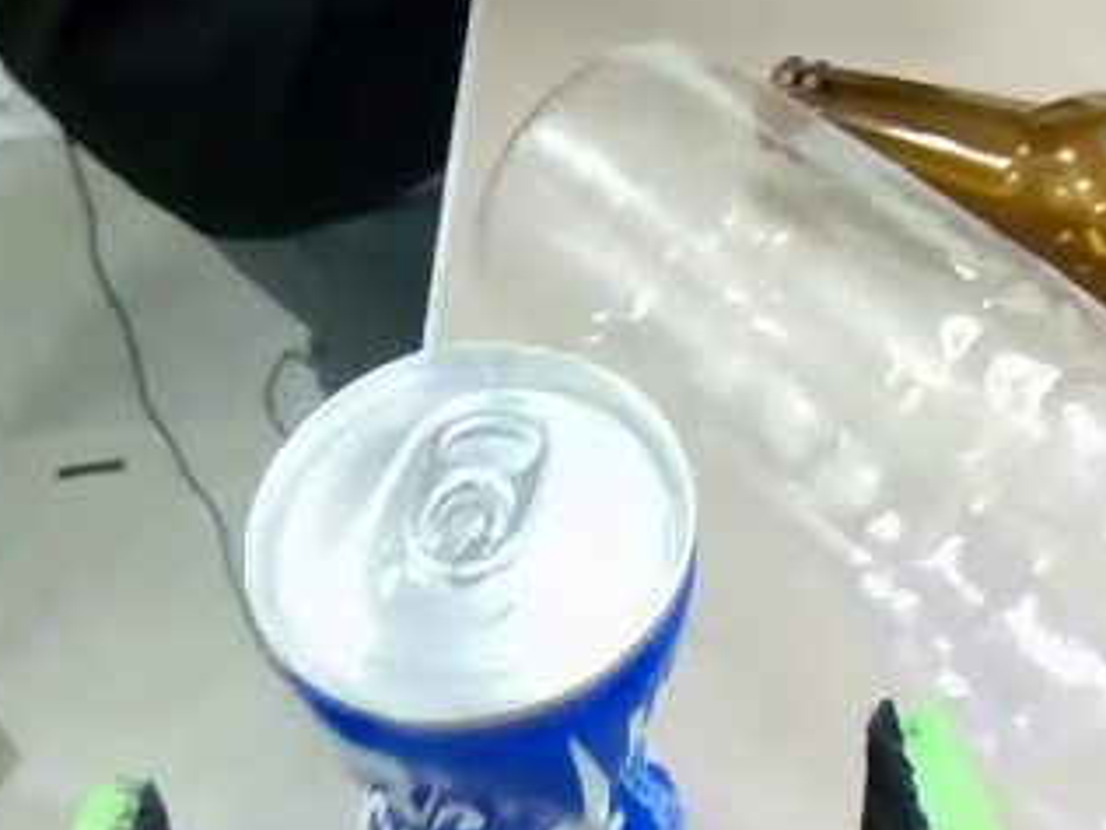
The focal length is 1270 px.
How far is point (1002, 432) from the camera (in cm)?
20.9
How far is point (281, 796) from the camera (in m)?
1.211
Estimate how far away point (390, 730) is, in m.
0.133
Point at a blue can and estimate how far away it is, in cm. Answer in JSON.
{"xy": [470, 534], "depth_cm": 14.3}
